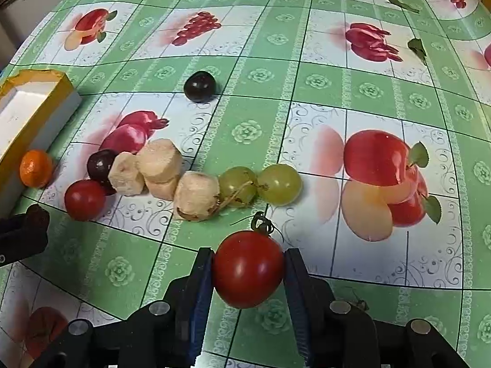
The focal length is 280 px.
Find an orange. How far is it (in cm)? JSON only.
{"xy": [37, 165], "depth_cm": 19.0}
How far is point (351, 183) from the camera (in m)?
0.179
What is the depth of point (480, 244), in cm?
14.1
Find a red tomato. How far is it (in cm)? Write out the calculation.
Pixel: (248, 264)
Edge pixels: (212, 269), (283, 269)
Apparent size = 283 - 212 = 71 px
Actual size ~ 2.9 cm
Depth = focal length * actual size / apparent size = 280 * 2.9 / 71 = 11.4 cm
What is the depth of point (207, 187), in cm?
16.0
